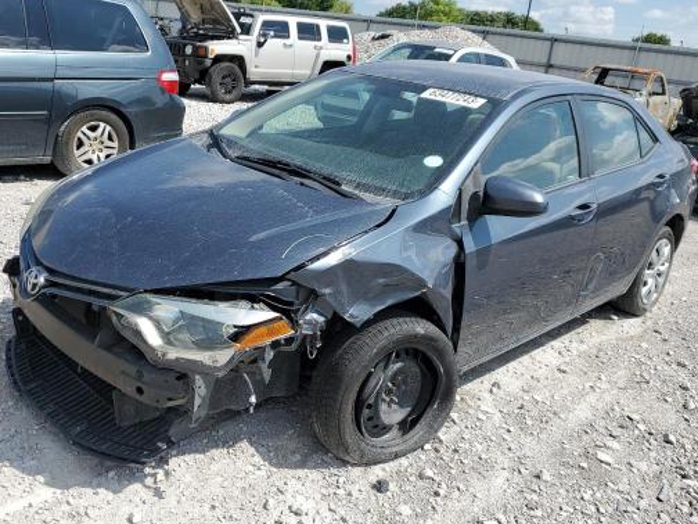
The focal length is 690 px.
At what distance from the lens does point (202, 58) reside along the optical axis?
43.3ft

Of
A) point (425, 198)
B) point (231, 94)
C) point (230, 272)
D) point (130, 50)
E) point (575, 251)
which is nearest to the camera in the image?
point (230, 272)

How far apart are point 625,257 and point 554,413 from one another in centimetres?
124

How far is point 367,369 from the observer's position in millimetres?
2766

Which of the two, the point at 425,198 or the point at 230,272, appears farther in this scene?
the point at 425,198

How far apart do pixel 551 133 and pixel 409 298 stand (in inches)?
55.7

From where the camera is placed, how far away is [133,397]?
2490mm

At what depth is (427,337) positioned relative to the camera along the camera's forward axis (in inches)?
116

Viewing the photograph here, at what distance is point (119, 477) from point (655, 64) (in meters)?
24.9

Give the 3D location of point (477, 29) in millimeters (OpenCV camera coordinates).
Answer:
(5091, -9220, 27399)

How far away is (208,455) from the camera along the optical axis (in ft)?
9.63

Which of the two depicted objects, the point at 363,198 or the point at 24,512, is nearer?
the point at 24,512

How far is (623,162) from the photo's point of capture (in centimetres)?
420

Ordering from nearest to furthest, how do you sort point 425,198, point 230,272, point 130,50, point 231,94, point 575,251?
point 230,272, point 425,198, point 575,251, point 130,50, point 231,94

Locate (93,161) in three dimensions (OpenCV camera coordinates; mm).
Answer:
(-2430, -956, 6600)

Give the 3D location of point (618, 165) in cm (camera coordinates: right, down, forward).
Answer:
(161, -58, 413)

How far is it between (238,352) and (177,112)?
506cm

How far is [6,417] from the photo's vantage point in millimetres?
2984

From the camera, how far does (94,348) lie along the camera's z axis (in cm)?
255

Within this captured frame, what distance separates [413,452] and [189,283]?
136 centimetres

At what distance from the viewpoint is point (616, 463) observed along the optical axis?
130 inches

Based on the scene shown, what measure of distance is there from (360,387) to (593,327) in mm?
2591

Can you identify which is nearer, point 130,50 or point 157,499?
point 157,499
